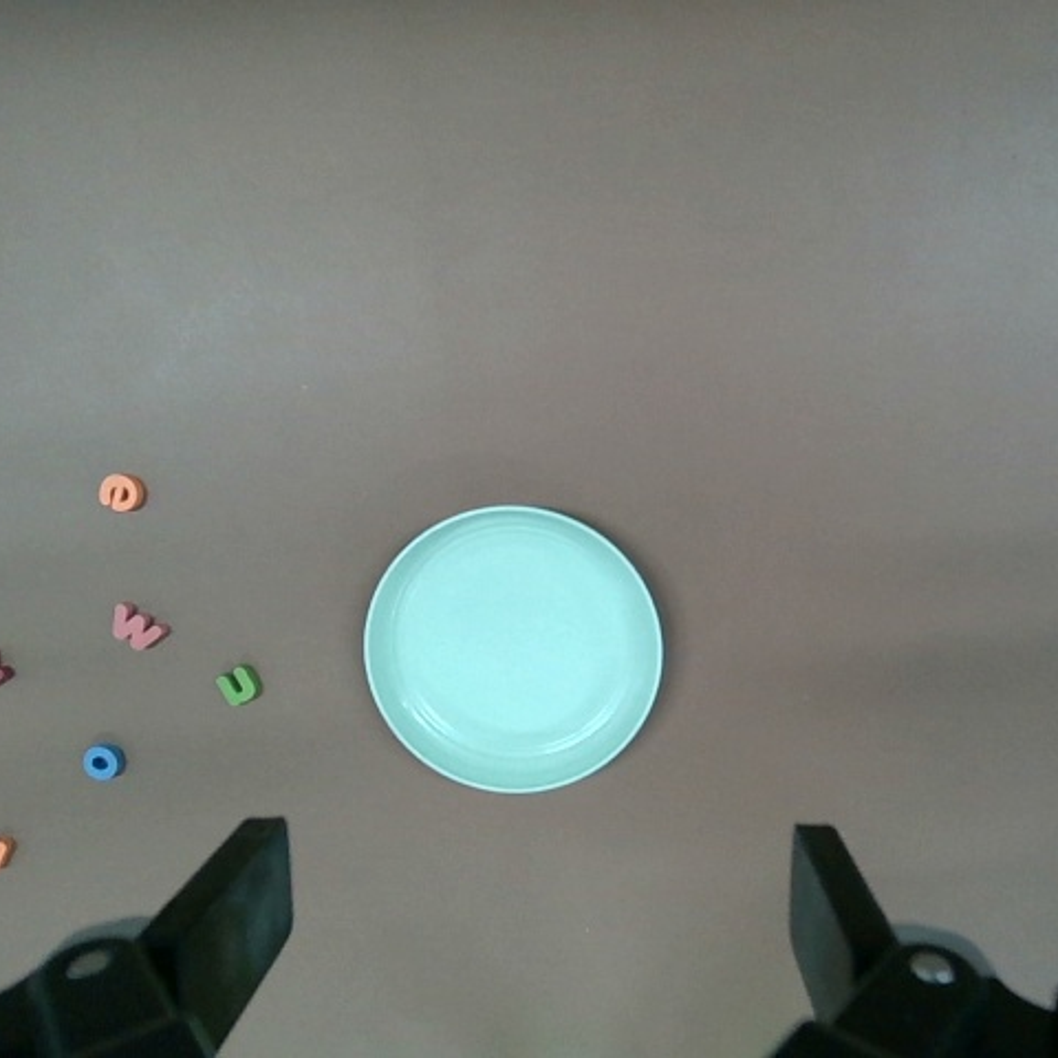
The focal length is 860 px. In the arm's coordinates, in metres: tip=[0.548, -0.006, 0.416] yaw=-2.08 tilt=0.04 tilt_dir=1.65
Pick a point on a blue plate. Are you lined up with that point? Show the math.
Blue plate: at (514, 638)
Going straight down, the gripper lands at: (603, 540)
Gap right in the picture ≈ -0.062 m
Gap up in the picture ≈ -0.071 m
Picture right, in the arm's axes = (cos(yaw), sin(yaw)) = (cos(-2.08), sin(-2.08)) = (-0.487, -0.873)
Picture up, in the arm's axes = (-sin(yaw), cos(yaw)) = (0.873, -0.487)
Move = gap right * picture right + gap up * picture up = -0.062 * (-0.487, -0.873) + (-0.071) * (0.873, -0.487) = (-0.032, 0.089) m
Goal = tip + move = (0.548, -0.006) + (-0.032, 0.089) = (0.516, 0.083) m
Distance to move = sqrt((-0.032)^2 + 0.089^2) = 0.095 m
Lined up (within 0.02 m)? 0.095 >= 0.02, so no
